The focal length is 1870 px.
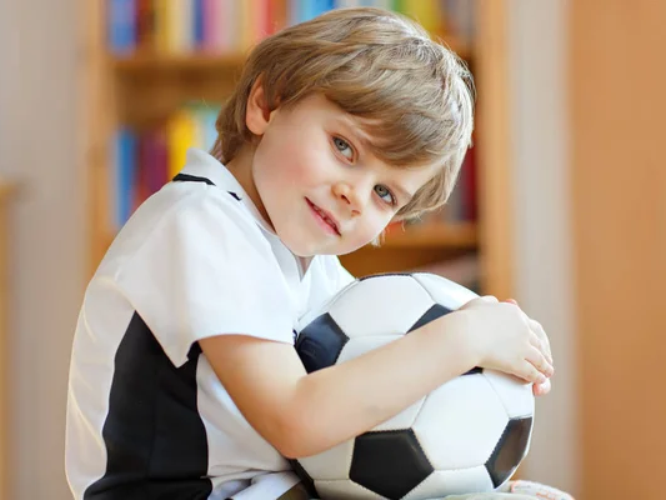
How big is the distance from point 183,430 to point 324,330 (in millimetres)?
200

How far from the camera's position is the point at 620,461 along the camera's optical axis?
4.76 meters

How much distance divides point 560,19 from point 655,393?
1849 millimetres

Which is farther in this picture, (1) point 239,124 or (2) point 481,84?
(2) point 481,84

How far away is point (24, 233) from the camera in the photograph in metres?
5.99

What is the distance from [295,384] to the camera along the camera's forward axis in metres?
1.93

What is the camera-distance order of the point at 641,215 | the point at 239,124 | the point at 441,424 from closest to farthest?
1. the point at 441,424
2. the point at 239,124
3. the point at 641,215

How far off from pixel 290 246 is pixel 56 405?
386cm

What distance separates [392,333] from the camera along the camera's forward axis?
208 cm

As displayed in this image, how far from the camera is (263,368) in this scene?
1.92m

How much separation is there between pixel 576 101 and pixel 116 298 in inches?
144

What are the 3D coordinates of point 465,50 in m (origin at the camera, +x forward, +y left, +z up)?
(5.06, -0.36, 0.54)

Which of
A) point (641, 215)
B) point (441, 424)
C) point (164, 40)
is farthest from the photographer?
point (164, 40)

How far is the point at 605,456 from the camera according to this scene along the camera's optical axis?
16.6 ft

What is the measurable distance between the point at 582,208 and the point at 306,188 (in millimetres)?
3383

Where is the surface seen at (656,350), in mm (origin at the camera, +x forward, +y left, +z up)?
(4198, -728, -226)

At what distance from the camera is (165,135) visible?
5289mm

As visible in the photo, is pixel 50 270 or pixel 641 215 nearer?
pixel 641 215

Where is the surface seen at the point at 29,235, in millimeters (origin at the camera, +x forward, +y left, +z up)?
(5984, 971, 46)

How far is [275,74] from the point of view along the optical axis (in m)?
2.30

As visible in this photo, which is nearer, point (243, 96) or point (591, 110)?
point (243, 96)

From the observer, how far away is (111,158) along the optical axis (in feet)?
17.2

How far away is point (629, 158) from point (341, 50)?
246cm
